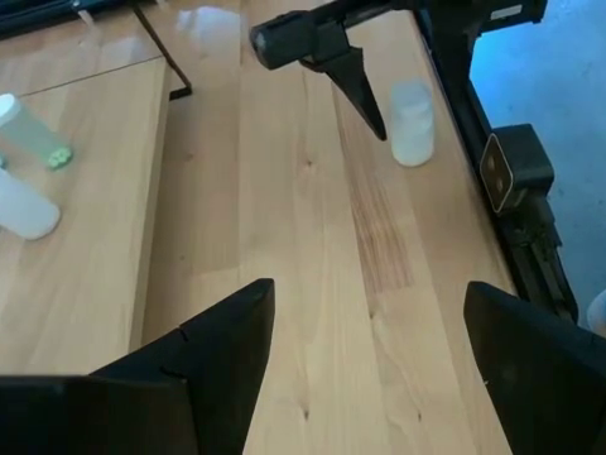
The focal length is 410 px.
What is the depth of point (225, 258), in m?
0.325
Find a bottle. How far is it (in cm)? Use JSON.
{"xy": [6, 115], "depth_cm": 30.4}
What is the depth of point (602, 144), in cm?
123.0
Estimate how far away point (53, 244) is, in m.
0.307
